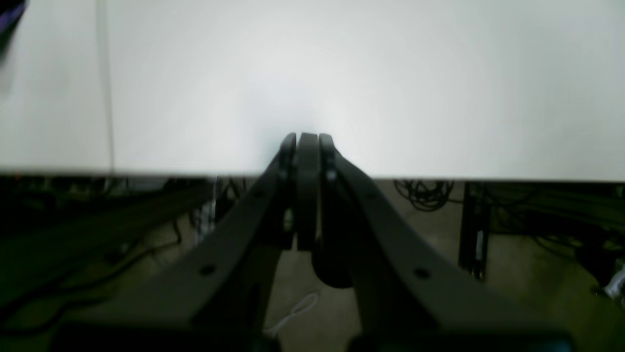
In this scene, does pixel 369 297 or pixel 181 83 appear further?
pixel 181 83

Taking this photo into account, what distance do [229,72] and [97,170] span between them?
0.094 meters

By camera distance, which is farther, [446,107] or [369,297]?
[446,107]

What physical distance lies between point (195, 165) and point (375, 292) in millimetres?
126

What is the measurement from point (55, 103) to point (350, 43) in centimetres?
17.1

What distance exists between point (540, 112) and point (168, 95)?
23.2cm

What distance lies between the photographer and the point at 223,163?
0.157 metres

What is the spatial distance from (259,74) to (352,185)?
0.103 meters

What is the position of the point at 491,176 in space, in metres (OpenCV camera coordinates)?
(0.116, 0.000, 0.173)

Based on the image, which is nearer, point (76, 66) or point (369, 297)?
point (369, 297)

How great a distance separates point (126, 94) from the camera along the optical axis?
0.150 m

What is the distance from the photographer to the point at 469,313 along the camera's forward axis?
0.158ft

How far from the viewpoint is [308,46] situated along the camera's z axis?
0.158 metres

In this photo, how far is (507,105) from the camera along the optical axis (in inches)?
6.73

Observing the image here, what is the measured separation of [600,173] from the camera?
18.0 centimetres

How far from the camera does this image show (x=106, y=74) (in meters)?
0.148

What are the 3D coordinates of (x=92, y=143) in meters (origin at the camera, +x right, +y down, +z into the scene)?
(-0.125, -0.019, 0.151)

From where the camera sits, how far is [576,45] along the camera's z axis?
0.172m

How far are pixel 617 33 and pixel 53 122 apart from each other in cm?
35.7

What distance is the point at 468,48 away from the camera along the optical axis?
16.6 centimetres

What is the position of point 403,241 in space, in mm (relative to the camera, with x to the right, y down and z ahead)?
(22, 16, 67)
